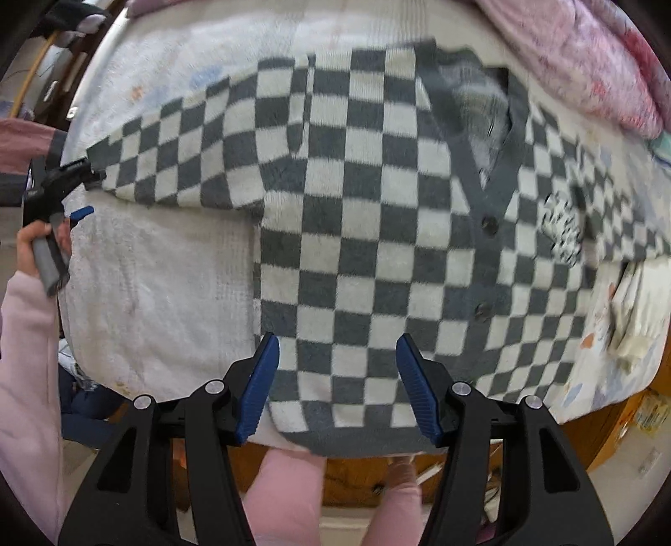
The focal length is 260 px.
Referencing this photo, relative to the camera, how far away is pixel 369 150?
30.2 centimetres

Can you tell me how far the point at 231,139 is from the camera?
0.30m

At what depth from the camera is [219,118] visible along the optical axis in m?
0.31

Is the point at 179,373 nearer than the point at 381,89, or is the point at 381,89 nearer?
the point at 381,89

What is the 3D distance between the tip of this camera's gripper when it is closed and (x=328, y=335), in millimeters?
220

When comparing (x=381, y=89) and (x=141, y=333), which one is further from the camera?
(x=141, y=333)

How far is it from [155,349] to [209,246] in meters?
0.22

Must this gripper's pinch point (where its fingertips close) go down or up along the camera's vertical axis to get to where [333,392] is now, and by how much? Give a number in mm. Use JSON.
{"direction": "down", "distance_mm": 137}

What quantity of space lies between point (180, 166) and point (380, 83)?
314 mm

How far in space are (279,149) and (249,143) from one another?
0.143ft

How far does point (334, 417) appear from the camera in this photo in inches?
13.94

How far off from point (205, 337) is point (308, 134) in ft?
1.08

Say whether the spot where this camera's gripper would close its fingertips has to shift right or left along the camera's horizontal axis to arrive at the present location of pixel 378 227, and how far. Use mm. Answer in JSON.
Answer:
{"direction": "right", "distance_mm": 54}

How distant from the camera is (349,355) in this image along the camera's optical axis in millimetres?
346

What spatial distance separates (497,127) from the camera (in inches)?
11.46

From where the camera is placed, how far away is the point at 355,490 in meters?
1.16

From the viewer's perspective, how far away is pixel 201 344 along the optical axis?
359 millimetres

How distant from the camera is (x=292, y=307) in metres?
0.34

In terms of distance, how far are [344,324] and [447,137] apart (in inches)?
11.60

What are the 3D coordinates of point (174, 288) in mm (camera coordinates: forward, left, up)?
(348, 249, -22)

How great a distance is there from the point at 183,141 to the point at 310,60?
227mm

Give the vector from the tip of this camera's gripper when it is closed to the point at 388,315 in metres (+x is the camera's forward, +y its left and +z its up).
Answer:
(0.208, -0.071, -0.018)

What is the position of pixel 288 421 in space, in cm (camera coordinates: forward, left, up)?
(35.1, 7.2, -22.8)

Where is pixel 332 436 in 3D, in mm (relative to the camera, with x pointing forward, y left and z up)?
(356, 4, -258)
